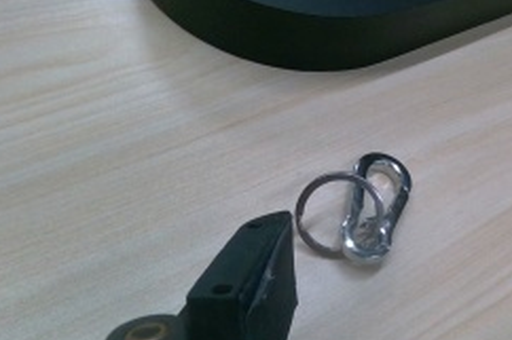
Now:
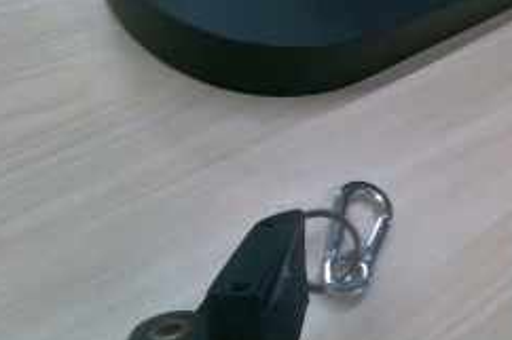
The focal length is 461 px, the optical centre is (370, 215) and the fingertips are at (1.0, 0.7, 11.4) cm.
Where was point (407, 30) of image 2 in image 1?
[429, 12]
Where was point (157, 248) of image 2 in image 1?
[172, 204]
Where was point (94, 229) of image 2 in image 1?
[108, 181]
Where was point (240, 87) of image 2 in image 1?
[260, 58]
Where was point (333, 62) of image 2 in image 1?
[355, 36]
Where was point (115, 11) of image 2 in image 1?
out of view
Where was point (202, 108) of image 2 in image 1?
[222, 76]
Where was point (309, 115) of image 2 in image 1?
[329, 90]
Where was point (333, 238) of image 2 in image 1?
[353, 205]
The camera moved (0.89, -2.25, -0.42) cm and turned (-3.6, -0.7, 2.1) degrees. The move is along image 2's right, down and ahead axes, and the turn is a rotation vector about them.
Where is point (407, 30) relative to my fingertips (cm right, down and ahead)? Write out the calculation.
In image 1: (429, 12)
Lens distortion: small
Without the rotation = (429, 12) rotated by (3.6, 0.7, -2.1) degrees = (428, -26)
Parallax in y = -26 − 30 = -56 px
Pixels from centre = -26 − 215 = -241 px
Depth = (focal length × move down − pixels from centre × move ahead) ÷ parallax = (461 × (-2.25) − (-241) × (-0.42)) ÷ (-56) = (-1037.25 − 101.22) ÷ (-56) = -1138.47 ÷ (-56) = 20.3 cm
Right of the camera = (x − centre x) × depth ÷ focal length = (407 − 370) × 20.3 ÷ 461 = 1.6 cm
Down from the camera = (y − centre y) × depth ÷ focal length = (30 − 215) × 20.3 ÷ 461 = -8.1 cm
From the fingertips = (right, down, depth) − fingertips = (1.6, -8.1, 20.3) − (1.0, 0.7, 11.4) = (0.6, -8.8, 8.9) cm
Is that point where the fingertips would close? no
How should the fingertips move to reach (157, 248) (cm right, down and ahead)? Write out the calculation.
In image 1: (172, 204)
Lens distortion: small
Without the rotation = (172, 204) rotated by (3.6, 0.7, -2.1) degrees = (177, 182)
Parallax in y = 182 − 248 = -66 px
Pixels from centre = 182 − 215 = -33 px
Depth = (focal length × move down − pixels from centre × move ahead) ÷ parallax = (461 × (-2.25) − (-33) × (-0.42)) ÷ (-66) = (-1037.25 − 13.86) ÷ (-66) = -1051.11 ÷ (-66) = 15.9 cm
Right of the camera = (x − centre x) × depth ÷ focal length = (157 − 370) × 15.9 ÷ 461 = -7.3 cm
Down from the camera = (y − centre y) × depth ÷ focal length = (248 − 215) × 15.9 ÷ 461 = 1.1 cm
From the fingertips = (right, down, depth) − fingertips = (-7.3, 1.1, 15.9) − (1.0, 0.7, 11.4) = (-8.3, 0.4, 4.5) cm
Is that point where the fingertips would close? no
